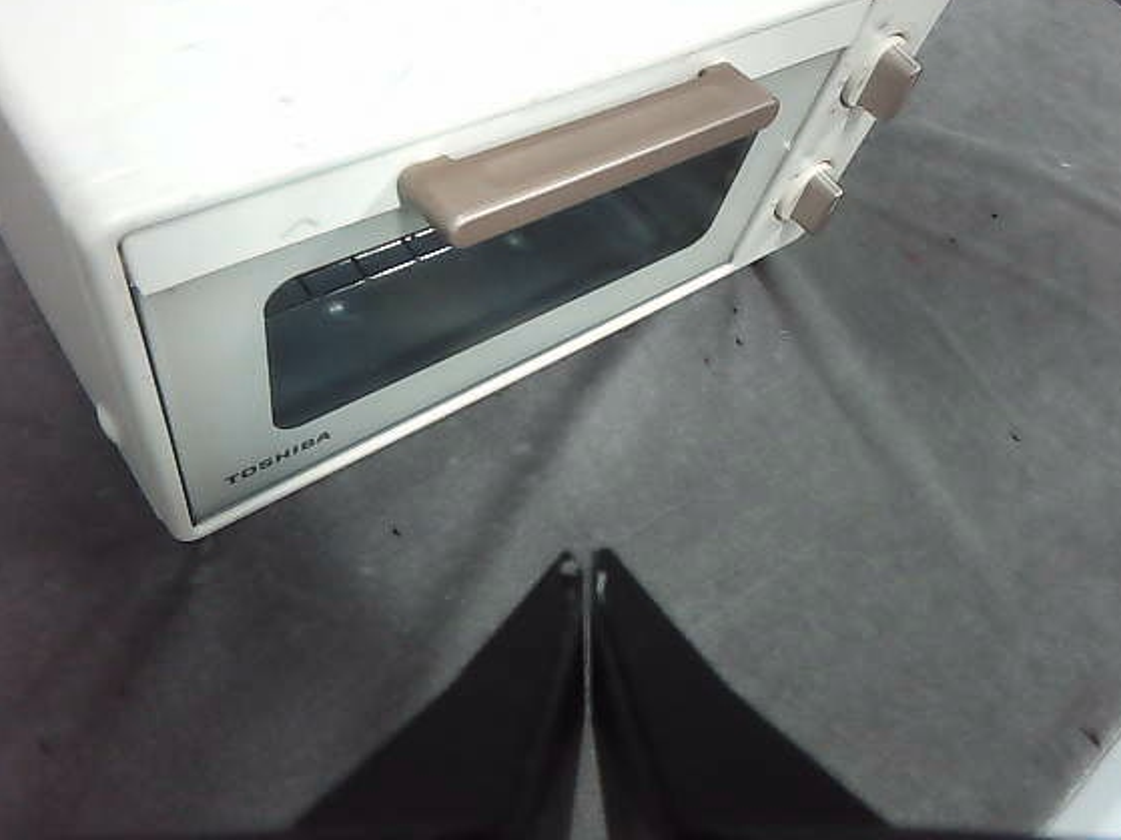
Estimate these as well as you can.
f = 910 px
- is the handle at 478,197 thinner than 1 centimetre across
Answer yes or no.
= no
